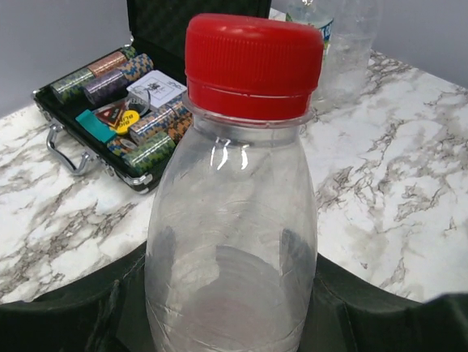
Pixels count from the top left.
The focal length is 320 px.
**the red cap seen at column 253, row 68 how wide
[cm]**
2.0 cm

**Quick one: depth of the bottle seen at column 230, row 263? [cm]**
8.3 cm

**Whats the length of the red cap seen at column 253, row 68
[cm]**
3.1 cm

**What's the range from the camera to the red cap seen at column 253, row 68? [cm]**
6.6 cm

